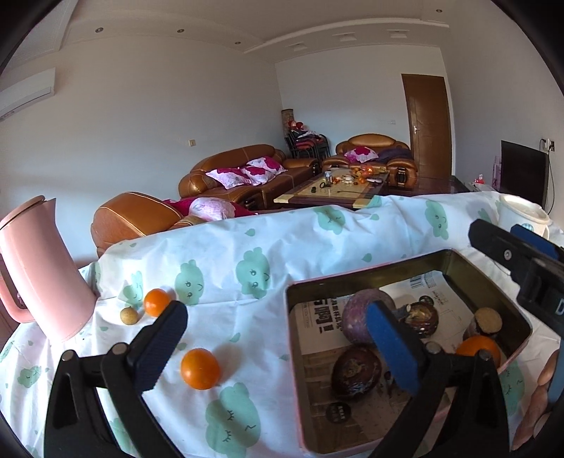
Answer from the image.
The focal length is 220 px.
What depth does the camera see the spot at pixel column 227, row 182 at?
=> 227.4 cm
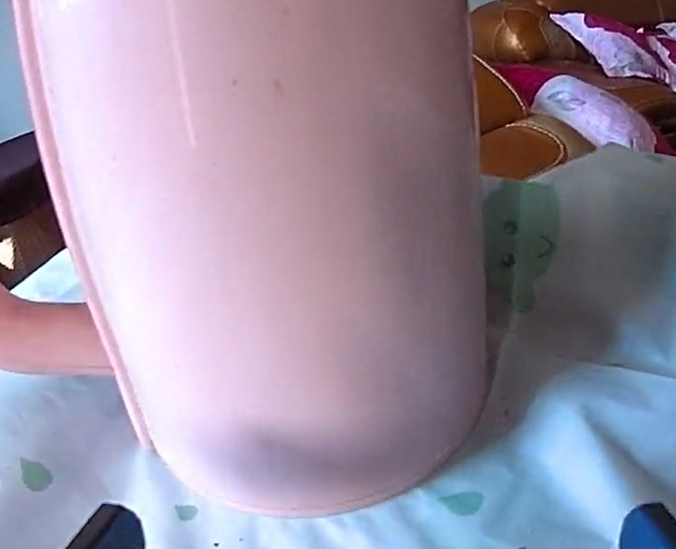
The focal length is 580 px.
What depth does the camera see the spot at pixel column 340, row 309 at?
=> 14.9 cm
